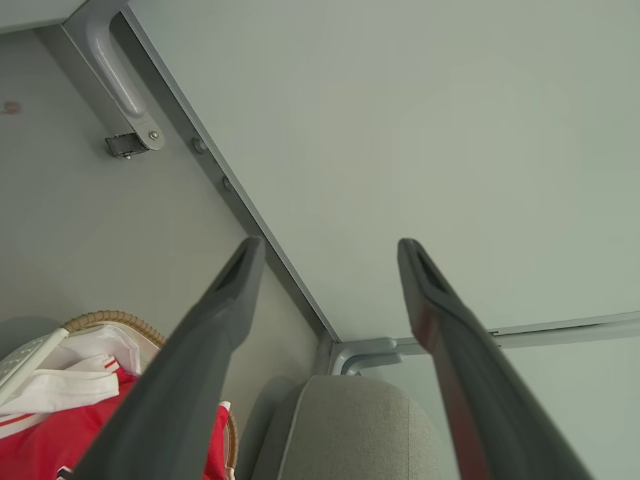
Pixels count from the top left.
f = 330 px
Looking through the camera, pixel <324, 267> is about 799 millimeters away.
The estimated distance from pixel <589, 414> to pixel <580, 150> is 873 millimeters.
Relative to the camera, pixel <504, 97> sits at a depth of 485 millimeters.
